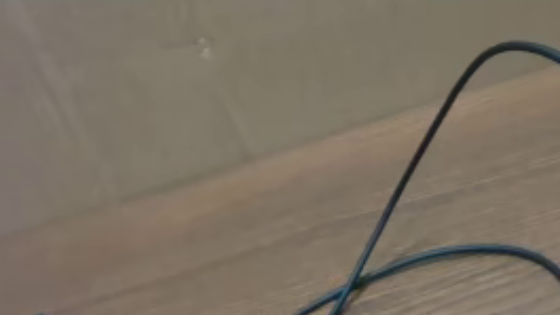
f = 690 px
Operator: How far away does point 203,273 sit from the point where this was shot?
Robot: Point 203,273 sits about 53.8 centimetres away.
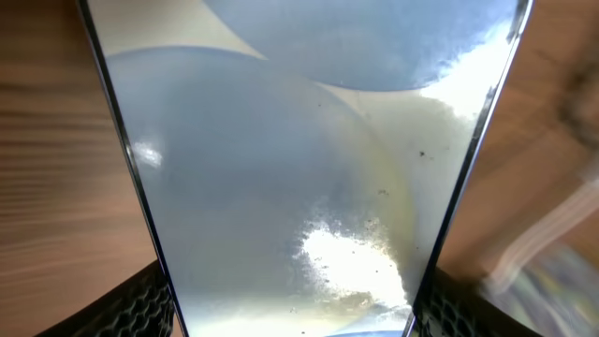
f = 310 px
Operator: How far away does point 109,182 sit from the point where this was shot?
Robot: Point 109,182 sits about 13.8 centimetres away.
